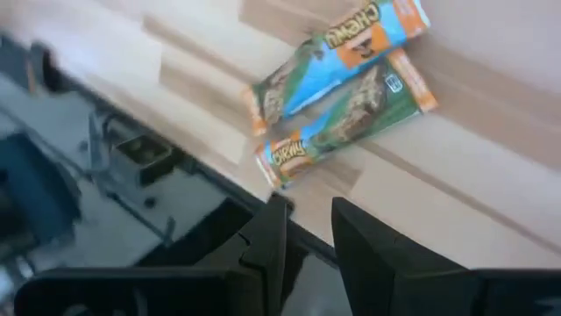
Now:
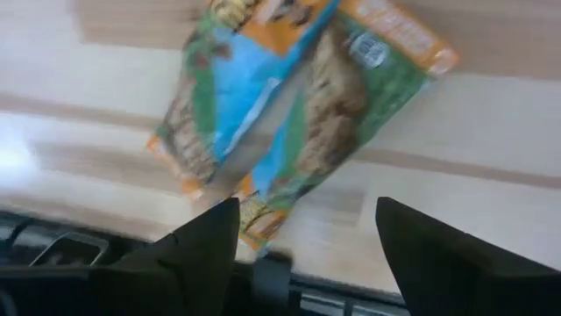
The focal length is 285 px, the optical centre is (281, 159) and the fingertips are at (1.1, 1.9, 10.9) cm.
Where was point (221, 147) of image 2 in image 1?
[290, 108]
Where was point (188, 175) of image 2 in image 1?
[260, 117]
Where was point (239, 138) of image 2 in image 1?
[303, 106]
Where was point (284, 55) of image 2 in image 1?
[349, 69]
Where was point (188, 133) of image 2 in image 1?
[278, 91]
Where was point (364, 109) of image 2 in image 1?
[380, 112]
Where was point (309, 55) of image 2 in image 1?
[362, 74]
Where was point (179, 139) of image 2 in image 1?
[270, 92]
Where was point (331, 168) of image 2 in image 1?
[349, 141]
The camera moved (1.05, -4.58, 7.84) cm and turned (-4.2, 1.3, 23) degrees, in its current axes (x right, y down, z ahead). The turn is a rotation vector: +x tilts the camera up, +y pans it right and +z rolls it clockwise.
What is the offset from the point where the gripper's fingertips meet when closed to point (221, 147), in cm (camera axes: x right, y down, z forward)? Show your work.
Match in image 1: (290, 108)
Lens distortion: small
Corrected for the turn = (290, 108) rotated by (4.2, -1.3, -23) degrees = (259, 88)
Shift in y = 88 - 147 = -59 px
Pixels from centre = 88 - 159 = -71 px
Depth = (focal length * move down - pixels from centre * move ahead) / shift = (285 * (-4.58) - (-71) * 7.84) / (-59) = (-1305.3 - (-556.64)) / (-59) = -748.66 / (-59) = 12.7 cm
Right of the camera = (x - centre x) * depth / focal length = (221 - 281) * 12.7 / 285 = -2.7 cm
Down from the camera = (y - centre y) * depth / focal length = (147 - 159) * 12.7 / 285 = -0.5 cm
Offset = (right, down, depth) - fingertips = (-2.7, -0.5, 12.7) - (1.1, 1.9, 10.9) = (-3.8, -2.4, 1.8) cm
Would closing now pinch that exact spot? no
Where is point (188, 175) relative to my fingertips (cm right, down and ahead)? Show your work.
Match in image 1: (260, 117)
Lens distortion: small
Corrected for the turn = (260, 117) rotated by (4.2, -1.3, -23) degrees = (234, 109)
Shift in y = 109 - 175 = -66 px
Pixels from centre = 109 - 159 = -50 px
Depth = (focal length * move down - pixels from centre * move ahead) / shift = (285 * (-4.58) - (-50) * 7.84) / (-66) = (-1305.3 - (-392)) / (-66) = -913.3 / (-66) = 13.8 cm
Right of the camera = (x - centre x) * depth / focal length = (188 - 281) * 13.8 / 285 = -4.5 cm
Down from the camera = (y - centre y) * depth / focal length = (175 - 159) * 13.8 / 285 = 0.8 cm
Offset = (right, down, depth) - fingertips = (-4.5, 0.8, 13.8) - (1.1, 1.9, 10.9) = (-5.6, -1.1, 2.9) cm
Would closing now pinch that exact spot? no
